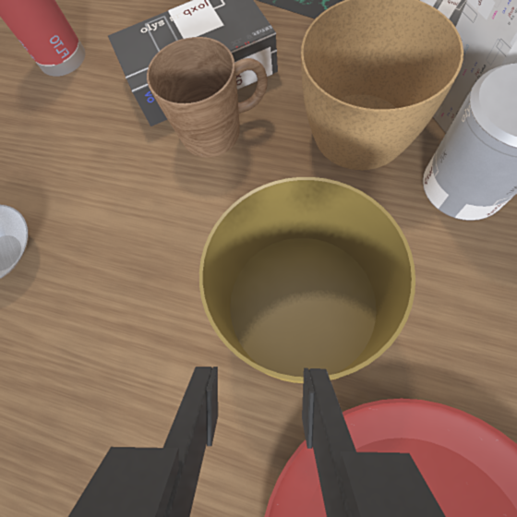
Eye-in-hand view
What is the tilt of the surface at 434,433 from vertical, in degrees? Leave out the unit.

69

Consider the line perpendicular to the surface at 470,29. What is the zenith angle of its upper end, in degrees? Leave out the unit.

90

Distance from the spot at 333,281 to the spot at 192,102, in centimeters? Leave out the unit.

19.3

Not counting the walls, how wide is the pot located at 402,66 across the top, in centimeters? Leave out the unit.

12.0

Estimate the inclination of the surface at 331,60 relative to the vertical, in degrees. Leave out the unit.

9

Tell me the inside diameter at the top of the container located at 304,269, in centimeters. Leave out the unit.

12.9

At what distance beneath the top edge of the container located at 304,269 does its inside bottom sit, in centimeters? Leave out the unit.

9.5

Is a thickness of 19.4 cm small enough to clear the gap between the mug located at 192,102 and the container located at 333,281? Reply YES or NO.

NO

